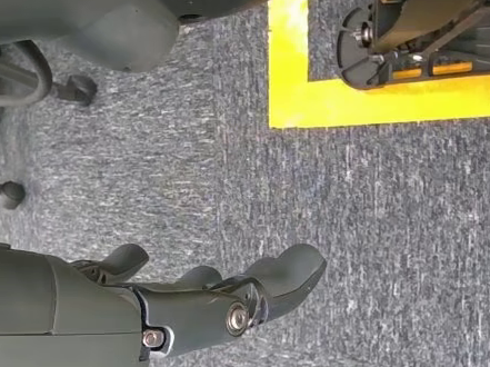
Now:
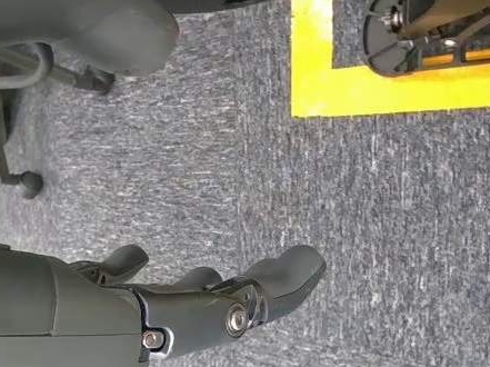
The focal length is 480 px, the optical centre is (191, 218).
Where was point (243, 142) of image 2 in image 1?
[223, 153]
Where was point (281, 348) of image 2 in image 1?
[260, 356]
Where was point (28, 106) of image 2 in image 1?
[10, 116]
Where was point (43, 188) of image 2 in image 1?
[25, 198]
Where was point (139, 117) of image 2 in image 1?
[120, 128]
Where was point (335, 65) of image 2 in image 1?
[310, 78]
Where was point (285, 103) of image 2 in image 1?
[262, 115]
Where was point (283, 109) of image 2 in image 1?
[261, 120]
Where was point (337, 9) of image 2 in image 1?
[312, 24]
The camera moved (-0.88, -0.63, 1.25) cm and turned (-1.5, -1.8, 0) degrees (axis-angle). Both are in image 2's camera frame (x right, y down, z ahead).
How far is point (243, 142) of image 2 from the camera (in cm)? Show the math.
Match in image 1: (223, 153)
Lens distortion: small
With the camera's turn undone = (223, 153) rotated by (1.5, 1.8, 0) degrees = (238, 140)
Shift in x = 238 − 243 = -5 px, too small to triangulate
Estimated depth ≈ 91.2 cm
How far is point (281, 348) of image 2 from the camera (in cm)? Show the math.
Match in image 1: (260, 356)
Lens distortion: small
With the camera's turn undone = (260, 356) rotated by (1.5, 1.8, 0) degrees = (275, 343)
Shift in x = 275 − 281 = -6 px, too small to triangulate
Estimated depth ≈ 90.0 cm
